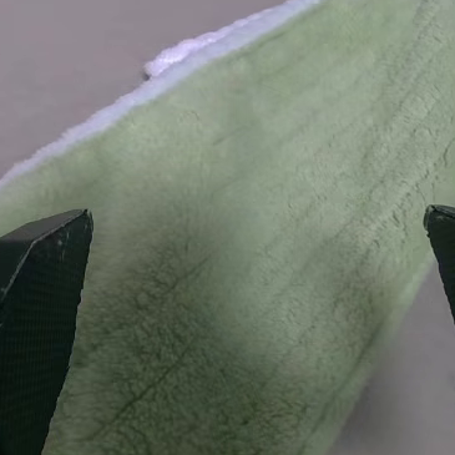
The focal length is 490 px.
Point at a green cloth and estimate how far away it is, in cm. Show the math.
Position in the image: (288, 232)
Opposite edges: (109, 106), (330, 444)
Size in pixels = √((330 - 109)² + (444 - 106)²) = 404 px
Physical size ≈ 10.5 cm
Distance = focal length · physical size / size in pixels = 490 · 10.5 / 404 = 12.7 cm
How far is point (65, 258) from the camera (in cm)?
8.7
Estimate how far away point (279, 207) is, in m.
0.136
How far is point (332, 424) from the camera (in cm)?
11.0
